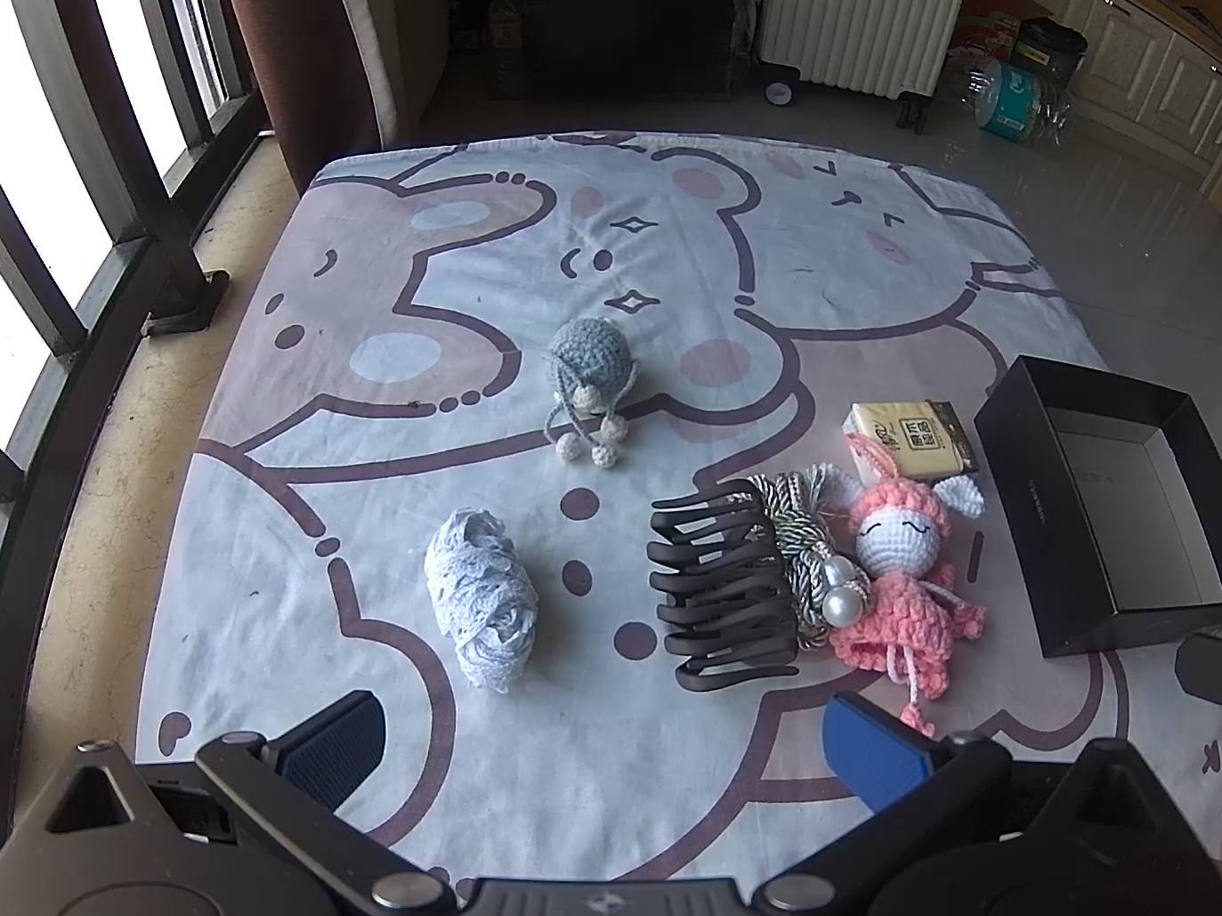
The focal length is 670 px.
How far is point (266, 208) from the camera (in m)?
0.625
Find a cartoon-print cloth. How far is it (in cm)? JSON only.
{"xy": [775, 285], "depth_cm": 46.2}
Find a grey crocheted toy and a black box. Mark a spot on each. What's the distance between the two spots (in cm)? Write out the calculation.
Grey crocheted toy: at (593, 368), depth ≈ 36.0 cm
Black box: at (1131, 533), depth ≈ 37.4 cm
Difference in the image plane ≈ 40.3 cm
Depth difference = 37.4 - 36.0 = 1.4 cm
Straight-line distance = √(difference in the image plane² + depth difference²) = √(40.3² + 1.4²) = 40.3 cm
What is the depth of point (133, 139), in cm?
37.1
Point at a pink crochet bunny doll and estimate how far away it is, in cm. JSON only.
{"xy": [899, 522], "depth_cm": 31.5}
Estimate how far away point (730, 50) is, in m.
0.875
